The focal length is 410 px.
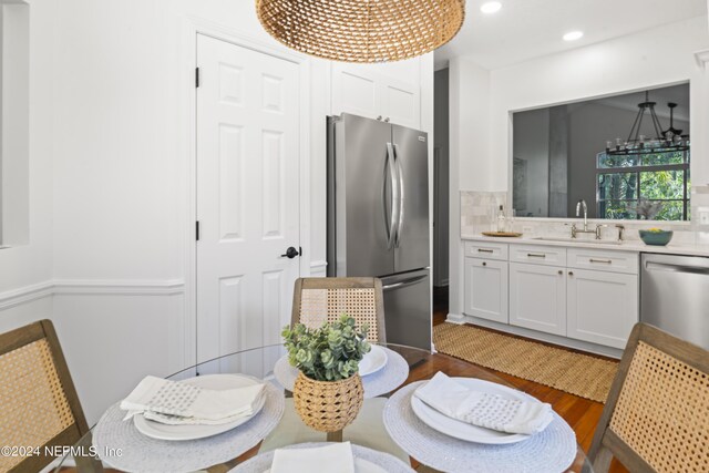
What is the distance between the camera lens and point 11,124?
70.3 inches

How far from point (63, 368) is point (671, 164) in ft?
14.8

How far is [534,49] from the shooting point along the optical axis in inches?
159

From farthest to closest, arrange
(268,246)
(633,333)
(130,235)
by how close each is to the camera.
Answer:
(268,246), (130,235), (633,333)

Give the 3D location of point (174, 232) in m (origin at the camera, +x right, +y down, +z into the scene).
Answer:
(-0.91, -0.02, 2.06)

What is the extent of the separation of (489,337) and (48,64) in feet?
12.5

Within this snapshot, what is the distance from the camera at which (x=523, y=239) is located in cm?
386

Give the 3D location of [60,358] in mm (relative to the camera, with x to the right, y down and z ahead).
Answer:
(-780, 323, 1076)

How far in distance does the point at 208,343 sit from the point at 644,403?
1953 mm

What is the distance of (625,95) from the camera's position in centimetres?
386

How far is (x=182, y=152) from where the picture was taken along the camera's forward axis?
81.4 inches

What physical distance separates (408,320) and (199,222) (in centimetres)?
164

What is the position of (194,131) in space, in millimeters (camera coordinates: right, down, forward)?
(-833, -548, 2113)

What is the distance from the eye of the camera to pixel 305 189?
2605 millimetres

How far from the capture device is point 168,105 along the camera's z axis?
203 cm

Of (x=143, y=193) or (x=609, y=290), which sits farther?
(x=609, y=290)

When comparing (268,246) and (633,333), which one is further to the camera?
(268,246)

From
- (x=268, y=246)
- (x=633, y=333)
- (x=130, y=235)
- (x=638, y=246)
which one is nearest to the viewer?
(x=633, y=333)

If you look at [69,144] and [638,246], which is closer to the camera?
[69,144]

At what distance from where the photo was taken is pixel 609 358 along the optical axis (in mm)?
3350

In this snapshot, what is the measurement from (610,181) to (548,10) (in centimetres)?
175

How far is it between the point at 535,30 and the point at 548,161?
4.66 ft

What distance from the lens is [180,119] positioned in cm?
206
